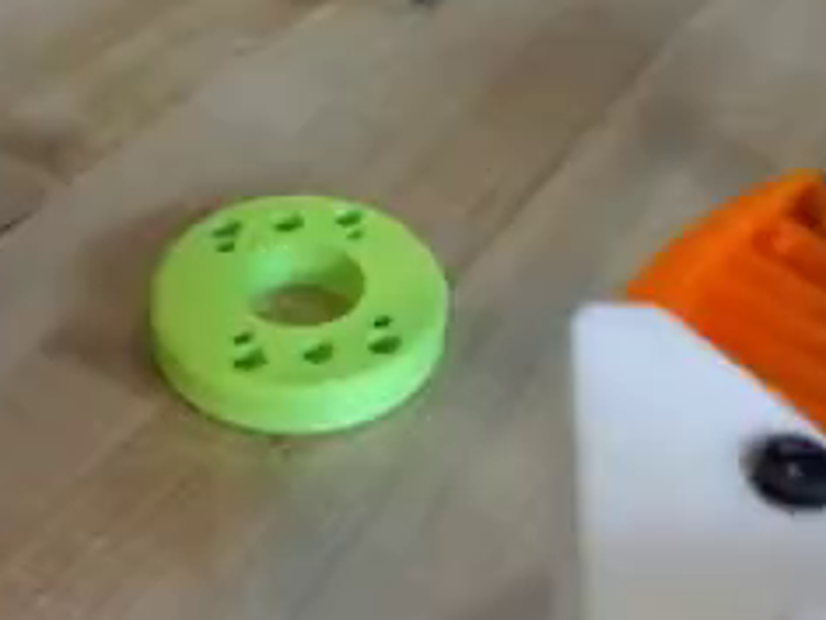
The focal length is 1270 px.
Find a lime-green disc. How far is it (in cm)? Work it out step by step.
Position in the image: (299, 292)
Edge pixels: (148, 315), (446, 315)
Size in the image = 446 - 148 = 298 px
True size ≈ 8.6 cm
Distance from the camera = focal length × true size / size in the image = 1270 × 8.6 / 298 = 36.7 cm
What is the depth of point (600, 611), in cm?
9.9
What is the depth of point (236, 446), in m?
0.356
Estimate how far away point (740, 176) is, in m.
0.486
